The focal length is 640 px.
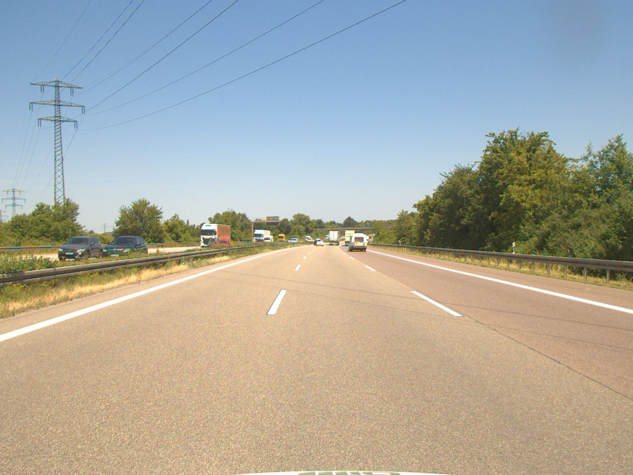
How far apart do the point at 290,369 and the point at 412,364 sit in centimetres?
146

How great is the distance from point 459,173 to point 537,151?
17300 mm

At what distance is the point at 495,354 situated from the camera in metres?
8.33

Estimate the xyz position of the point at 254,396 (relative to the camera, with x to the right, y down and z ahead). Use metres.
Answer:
(-0.59, 1.43, 6.09)

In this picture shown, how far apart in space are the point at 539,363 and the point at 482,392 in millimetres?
1843

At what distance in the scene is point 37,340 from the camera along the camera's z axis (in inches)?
371

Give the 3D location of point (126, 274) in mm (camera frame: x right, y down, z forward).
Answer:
(-6994, 1314, 23693)

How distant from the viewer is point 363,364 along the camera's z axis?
7.68 metres

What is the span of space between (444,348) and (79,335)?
553 cm

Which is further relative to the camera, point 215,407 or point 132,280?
point 132,280

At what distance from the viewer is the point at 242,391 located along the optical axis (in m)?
6.36

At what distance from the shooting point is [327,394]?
624 centimetres

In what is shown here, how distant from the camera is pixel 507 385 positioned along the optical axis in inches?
261

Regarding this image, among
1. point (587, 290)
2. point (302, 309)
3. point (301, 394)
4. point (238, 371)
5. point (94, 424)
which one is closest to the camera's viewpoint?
point (94, 424)

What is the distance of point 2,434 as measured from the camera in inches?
196

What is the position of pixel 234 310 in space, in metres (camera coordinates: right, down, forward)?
(-1.70, 1.44, 13.38)

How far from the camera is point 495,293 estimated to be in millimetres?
17506

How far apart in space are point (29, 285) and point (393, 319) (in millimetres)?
9352

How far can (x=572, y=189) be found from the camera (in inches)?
1612

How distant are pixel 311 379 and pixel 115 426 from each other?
7.49 feet

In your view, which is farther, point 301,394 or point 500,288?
point 500,288

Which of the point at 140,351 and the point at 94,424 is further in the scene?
the point at 140,351

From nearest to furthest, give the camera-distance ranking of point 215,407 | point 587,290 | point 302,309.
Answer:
point 215,407, point 302,309, point 587,290
